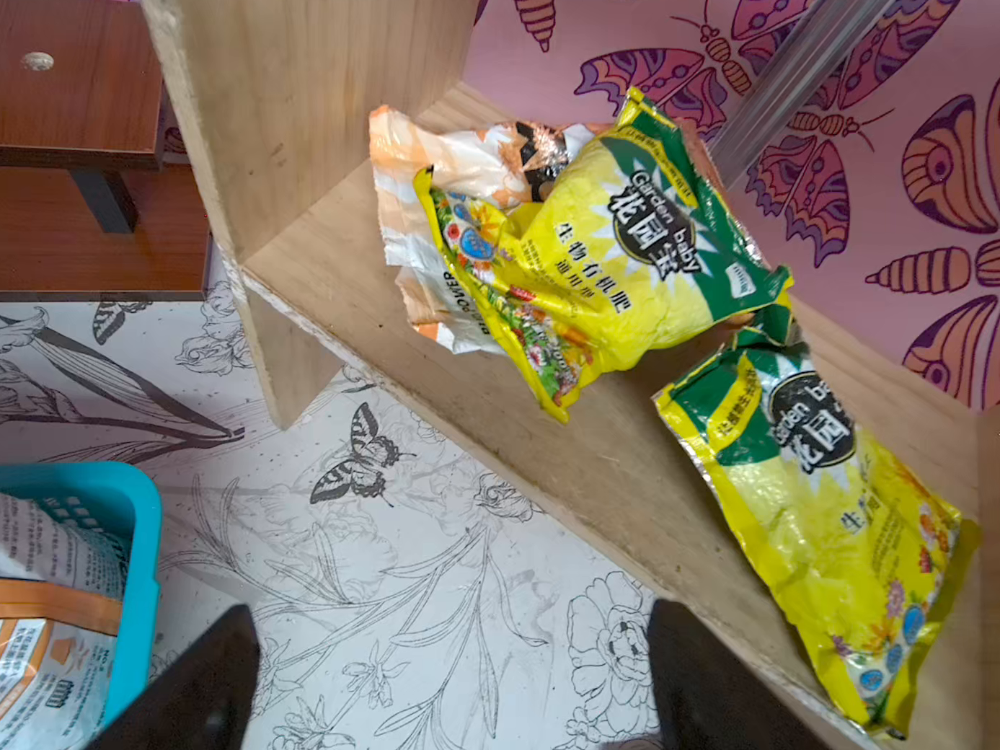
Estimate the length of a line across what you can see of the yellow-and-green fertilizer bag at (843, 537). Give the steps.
Real size ≈ 13.9 cm
Edge pixels: (703, 363), (930, 646)
Size in pixels = sqrt((930 - 703)^2 + (646 - 363)^2) = 363 px
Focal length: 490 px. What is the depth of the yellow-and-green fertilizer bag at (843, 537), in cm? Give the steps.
Depth = focal length * real size / size in pixels = 490 * 13.9 / 363 = 18.8 cm
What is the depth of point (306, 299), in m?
0.23
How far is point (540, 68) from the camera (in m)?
0.49
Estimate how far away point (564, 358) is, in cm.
17.6
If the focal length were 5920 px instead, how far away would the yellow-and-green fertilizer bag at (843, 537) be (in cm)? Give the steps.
Depth = focal length * real size / size in pixels = 5920 * 13.9 / 363 = 226.7 cm
